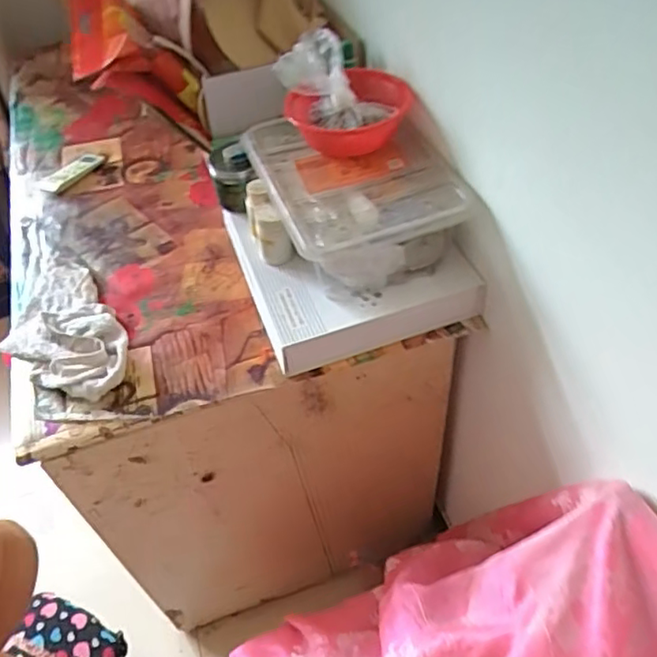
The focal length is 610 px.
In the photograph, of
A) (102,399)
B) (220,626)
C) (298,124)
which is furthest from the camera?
(220,626)

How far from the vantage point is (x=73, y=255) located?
99.4cm

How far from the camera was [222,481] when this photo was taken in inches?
37.64

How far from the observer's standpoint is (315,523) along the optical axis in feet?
3.803

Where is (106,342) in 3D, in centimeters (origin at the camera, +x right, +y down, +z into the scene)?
(-29.3, 1.8, 80.1)

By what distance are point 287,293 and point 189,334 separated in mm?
154

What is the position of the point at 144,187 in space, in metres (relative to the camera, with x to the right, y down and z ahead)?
(-0.336, -0.258, 1.112)

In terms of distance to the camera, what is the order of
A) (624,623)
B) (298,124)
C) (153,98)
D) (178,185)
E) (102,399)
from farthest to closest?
1. (178,185)
2. (153,98)
3. (298,124)
4. (102,399)
5. (624,623)

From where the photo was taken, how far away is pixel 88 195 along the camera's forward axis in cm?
110.2

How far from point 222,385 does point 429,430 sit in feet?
1.444

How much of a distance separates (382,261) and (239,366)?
0.236 metres

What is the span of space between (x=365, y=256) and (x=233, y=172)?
272mm

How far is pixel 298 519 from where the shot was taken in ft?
3.711

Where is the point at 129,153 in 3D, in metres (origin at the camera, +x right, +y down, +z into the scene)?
(-0.397, -0.350, 1.217)

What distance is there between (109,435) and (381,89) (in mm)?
595

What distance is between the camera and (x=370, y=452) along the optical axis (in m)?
1.057

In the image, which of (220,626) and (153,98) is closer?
(153,98)

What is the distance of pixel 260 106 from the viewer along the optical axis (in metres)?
0.960

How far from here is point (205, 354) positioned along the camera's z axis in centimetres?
84.3

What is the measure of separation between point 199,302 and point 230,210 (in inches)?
6.82

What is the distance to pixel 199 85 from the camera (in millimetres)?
1027

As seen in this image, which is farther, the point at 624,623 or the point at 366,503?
the point at 366,503

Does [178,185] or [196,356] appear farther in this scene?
[178,185]
